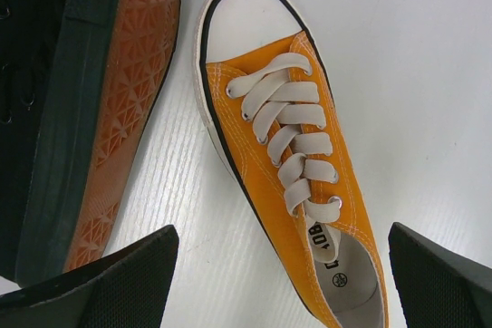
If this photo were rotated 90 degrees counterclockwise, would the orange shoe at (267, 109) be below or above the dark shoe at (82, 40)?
above
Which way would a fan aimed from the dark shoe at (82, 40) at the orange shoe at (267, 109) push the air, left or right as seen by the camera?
right
